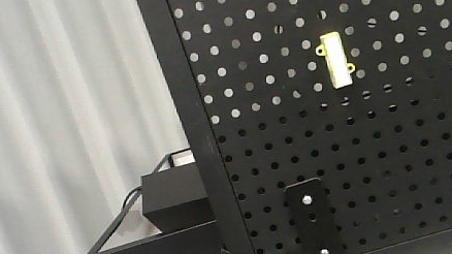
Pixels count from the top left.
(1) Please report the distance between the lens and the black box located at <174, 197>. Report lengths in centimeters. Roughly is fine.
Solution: 44
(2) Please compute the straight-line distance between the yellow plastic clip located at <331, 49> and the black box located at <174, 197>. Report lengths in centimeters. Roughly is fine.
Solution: 19
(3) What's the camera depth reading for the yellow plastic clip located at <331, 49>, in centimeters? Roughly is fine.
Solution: 35
